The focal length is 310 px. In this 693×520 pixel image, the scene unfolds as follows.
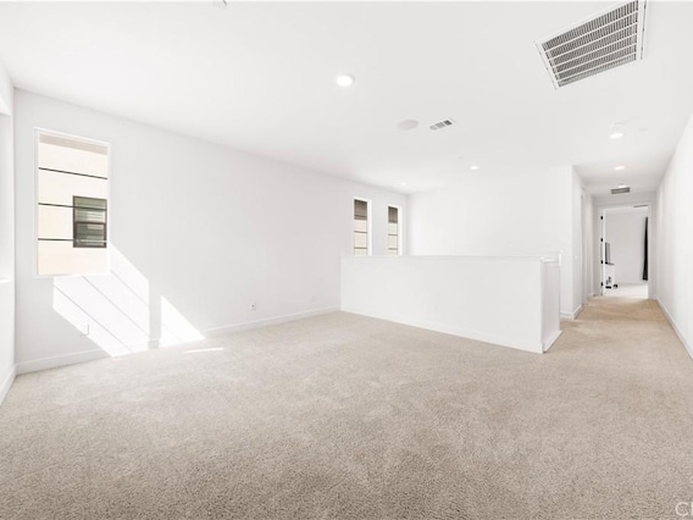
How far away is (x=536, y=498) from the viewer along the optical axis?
54.3 inches

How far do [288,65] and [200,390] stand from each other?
2788mm

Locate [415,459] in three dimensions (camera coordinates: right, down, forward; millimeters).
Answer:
(373, 1076, 1667)

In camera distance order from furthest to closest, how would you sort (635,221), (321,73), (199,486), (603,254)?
(635,221), (603,254), (321,73), (199,486)

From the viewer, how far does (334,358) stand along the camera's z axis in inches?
132

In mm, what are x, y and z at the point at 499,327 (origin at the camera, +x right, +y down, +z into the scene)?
(1900, 841, 3806)

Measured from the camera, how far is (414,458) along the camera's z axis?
1677 millimetres

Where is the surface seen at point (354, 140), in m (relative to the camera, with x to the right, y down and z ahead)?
(0.11, -1.63, 4.26)

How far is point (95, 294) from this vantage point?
342 centimetres

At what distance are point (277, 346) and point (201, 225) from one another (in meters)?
1.92

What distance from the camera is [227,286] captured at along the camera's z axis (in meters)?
4.50

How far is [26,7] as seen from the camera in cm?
204

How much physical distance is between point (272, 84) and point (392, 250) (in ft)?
18.1

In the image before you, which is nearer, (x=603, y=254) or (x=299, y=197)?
(x=299, y=197)

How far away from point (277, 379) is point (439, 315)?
258 centimetres

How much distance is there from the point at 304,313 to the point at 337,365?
97.4 inches

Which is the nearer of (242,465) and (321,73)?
(242,465)

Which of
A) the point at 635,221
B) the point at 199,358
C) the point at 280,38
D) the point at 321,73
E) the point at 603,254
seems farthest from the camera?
the point at 635,221

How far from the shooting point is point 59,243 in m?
3.32

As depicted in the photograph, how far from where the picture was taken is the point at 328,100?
3.16 metres

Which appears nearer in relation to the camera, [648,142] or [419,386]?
[419,386]

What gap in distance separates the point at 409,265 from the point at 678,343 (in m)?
3.42

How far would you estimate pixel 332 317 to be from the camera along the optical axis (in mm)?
5456
